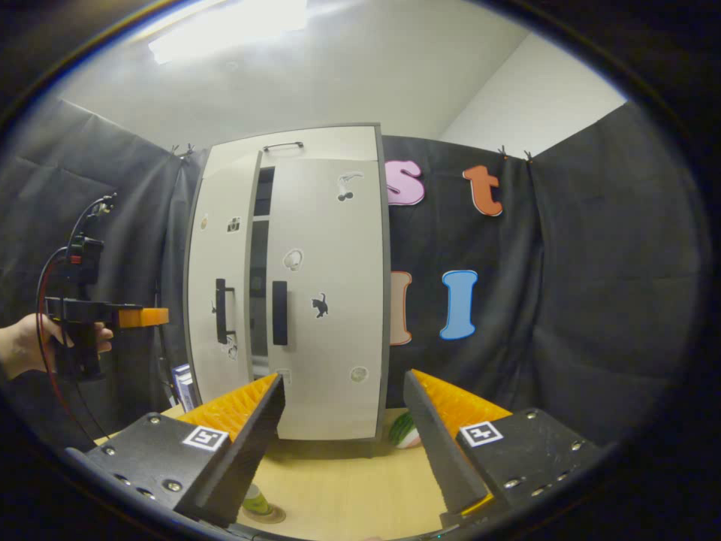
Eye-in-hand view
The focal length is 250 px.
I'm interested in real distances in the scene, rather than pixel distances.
**Question:** Point (x=304, y=194) to point (x=513, y=385), how far?
**Answer:** Around 134.3 cm.

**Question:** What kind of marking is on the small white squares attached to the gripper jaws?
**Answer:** Black-and-white fiducial marker patterns

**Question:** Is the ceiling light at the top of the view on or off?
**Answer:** The ceiling light is on.

**Question:** Measure the straight-line distance from point (x=538, y=364) to the white cabinet at (x=324, y=406).
**Answer:** It's about 103.6 cm.

**Question:** What's the distance from my viewpoint to point (x=510, y=399)?
**Answer:** Close to 93.3 cm.

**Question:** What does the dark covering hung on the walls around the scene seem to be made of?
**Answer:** Black fabric

**Question:** Please determine whether the white cabinet at (x=324, y=406) is closer to the camera than point (x=538, y=364). Return a boolean.
**Answer:** True

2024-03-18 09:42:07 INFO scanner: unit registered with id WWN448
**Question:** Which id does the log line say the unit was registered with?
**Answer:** WWN448

